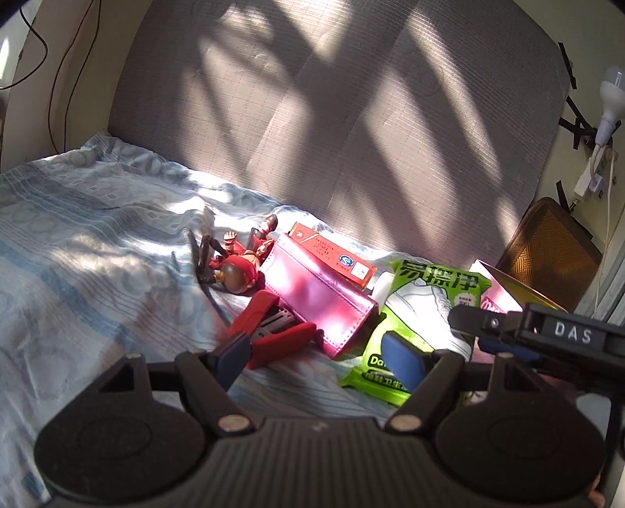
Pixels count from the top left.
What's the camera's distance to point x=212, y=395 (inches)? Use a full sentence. The camera is separated from point x=212, y=395 by 2.7 inches.
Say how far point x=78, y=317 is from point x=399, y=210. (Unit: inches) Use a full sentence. Point x=78, y=317 and point x=399, y=210 are 17.5 inches apart.
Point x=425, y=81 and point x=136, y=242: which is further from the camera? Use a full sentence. In terms of distance to the camera, between point x=425, y=81 and point x=136, y=242 the larger belongs to point x=425, y=81.
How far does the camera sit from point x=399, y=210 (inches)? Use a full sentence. The camera is separated from point x=399, y=210 by 18.0 inches.
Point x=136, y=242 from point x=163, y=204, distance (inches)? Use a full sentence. The vector from point x=136, y=242 to point x=163, y=204 has a length of 4.4 inches.
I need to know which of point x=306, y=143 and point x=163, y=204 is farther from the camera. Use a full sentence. Checking point x=306, y=143 against point x=163, y=204, the farther from the camera turns out to be point x=306, y=143.
